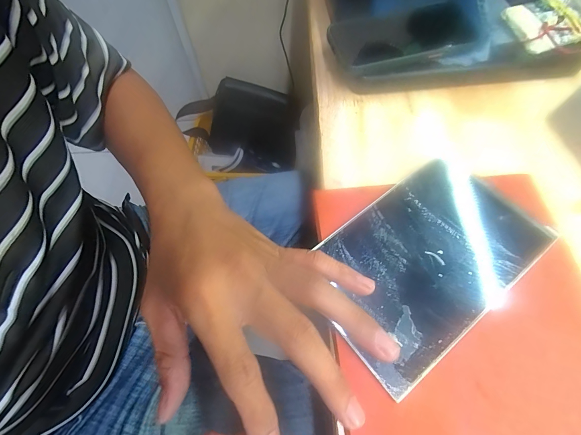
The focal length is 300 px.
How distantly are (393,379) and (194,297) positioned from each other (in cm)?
14.2

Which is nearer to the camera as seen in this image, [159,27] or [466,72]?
[466,72]

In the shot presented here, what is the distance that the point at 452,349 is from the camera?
20.7 cm

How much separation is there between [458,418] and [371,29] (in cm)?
49.1

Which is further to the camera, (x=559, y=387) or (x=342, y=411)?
(x=559, y=387)

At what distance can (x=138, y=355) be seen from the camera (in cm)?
35.5

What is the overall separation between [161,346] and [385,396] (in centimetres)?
14.4

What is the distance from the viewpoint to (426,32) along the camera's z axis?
15.56 inches

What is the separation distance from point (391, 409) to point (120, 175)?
0.46m

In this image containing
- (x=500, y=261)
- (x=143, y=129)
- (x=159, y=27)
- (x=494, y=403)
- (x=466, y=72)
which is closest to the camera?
(x=494, y=403)

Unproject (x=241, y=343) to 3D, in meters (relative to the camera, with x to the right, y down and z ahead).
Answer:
(-0.024, 0.063, 0.153)

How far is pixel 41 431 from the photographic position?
285 mm

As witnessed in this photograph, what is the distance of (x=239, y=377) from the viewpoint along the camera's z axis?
0.15 meters

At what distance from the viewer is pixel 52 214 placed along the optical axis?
24.1 centimetres

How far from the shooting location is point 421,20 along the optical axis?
383 millimetres

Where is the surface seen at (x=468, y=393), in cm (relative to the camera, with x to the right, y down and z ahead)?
(11.6, 11.5, 19.9)

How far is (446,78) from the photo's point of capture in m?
0.32

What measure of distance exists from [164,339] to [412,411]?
161 millimetres

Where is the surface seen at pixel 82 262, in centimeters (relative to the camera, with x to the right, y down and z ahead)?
(-18.7, 4.1, 27.4)

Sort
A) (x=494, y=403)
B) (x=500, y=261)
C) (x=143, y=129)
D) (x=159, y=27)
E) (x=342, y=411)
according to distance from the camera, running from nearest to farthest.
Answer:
(x=342, y=411) < (x=494, y=403) < (x=500, y=261) < (x=143, y=129) < (x=159, y=27)

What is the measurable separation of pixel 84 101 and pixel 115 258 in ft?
0.55

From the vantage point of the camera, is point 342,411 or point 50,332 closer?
point 342,411

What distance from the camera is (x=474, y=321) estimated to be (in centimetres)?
21.3
